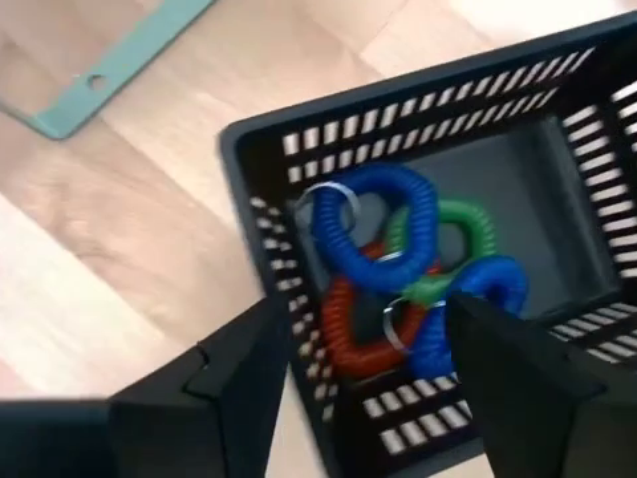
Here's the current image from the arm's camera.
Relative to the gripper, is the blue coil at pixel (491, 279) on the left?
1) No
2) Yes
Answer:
1)
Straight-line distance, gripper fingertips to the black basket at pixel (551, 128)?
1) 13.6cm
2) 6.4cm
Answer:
1)
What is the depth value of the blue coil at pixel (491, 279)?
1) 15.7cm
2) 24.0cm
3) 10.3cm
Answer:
1)
